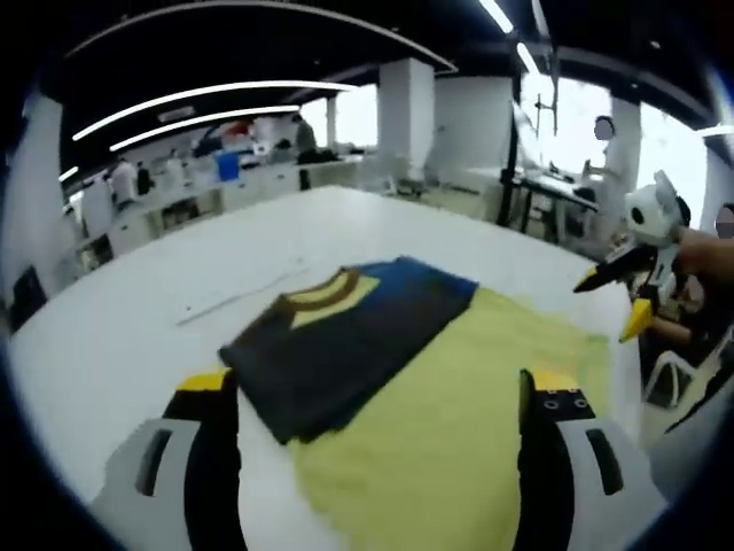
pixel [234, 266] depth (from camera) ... 0.42 m
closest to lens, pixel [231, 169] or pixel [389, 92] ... pixel [231, 169]
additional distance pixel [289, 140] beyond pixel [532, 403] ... 3.84 m
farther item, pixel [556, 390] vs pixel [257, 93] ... pixel [257, 93]
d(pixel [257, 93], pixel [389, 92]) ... 3.28 m
